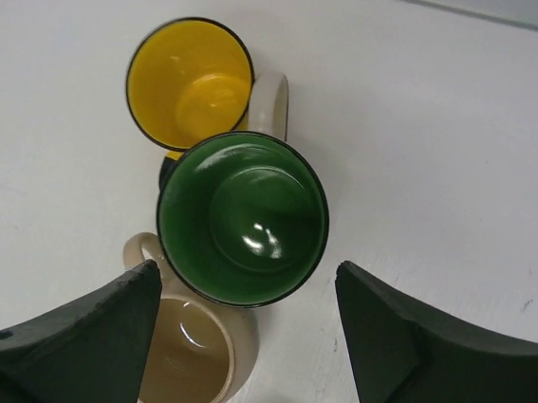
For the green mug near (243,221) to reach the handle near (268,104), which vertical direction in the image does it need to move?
up
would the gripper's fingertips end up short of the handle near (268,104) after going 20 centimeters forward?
nope
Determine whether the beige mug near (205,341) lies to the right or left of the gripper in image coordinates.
left
